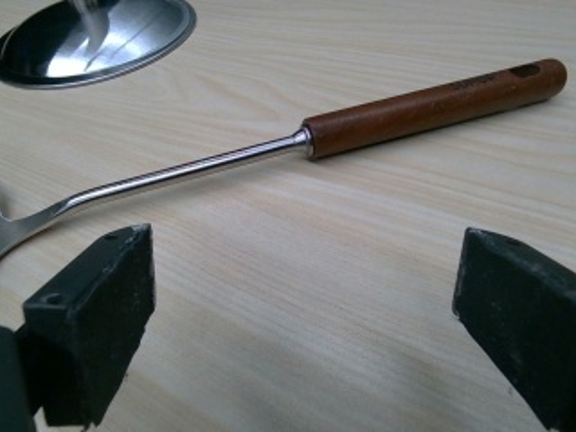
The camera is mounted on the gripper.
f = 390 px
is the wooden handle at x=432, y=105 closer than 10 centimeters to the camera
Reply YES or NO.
NO
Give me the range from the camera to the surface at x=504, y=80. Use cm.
18.1
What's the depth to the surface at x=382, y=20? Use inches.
10.5
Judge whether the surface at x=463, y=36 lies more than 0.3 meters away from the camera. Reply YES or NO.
NO
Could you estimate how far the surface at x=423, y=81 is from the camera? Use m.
0.215
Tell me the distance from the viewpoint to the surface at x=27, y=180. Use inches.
7.0
